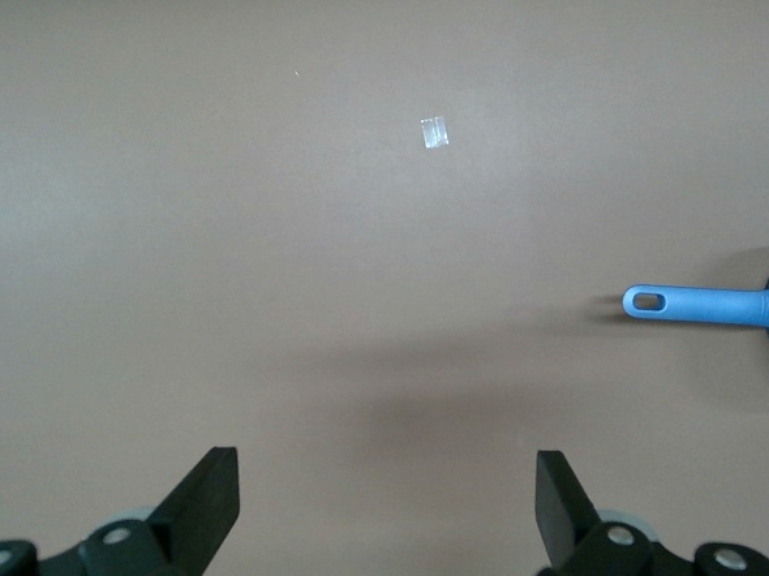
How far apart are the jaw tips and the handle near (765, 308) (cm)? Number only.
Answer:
44.8
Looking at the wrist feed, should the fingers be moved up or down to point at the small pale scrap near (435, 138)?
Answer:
up
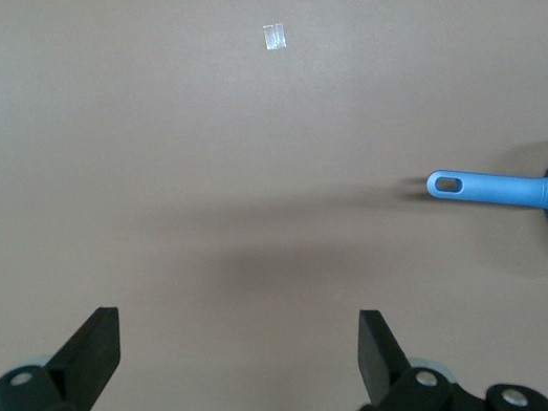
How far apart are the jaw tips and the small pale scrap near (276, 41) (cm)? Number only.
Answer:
40.3
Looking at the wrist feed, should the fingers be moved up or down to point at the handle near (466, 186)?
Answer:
up
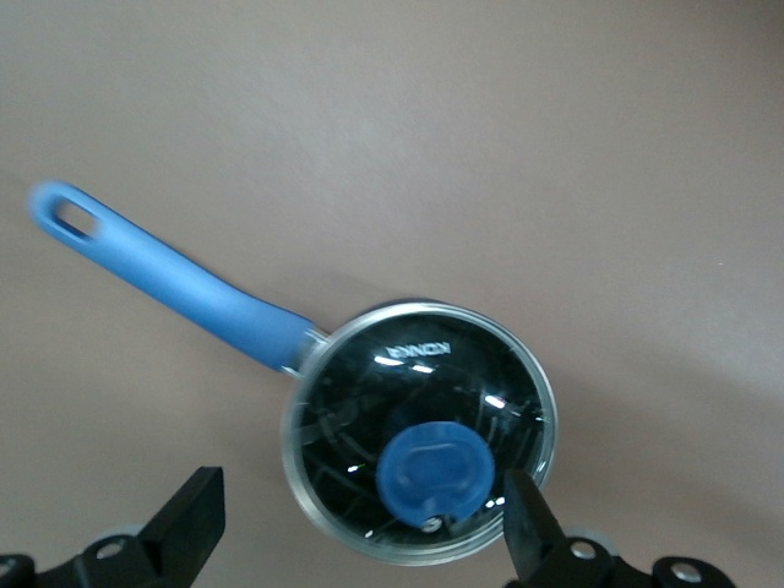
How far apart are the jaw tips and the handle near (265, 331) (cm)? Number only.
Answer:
17.0
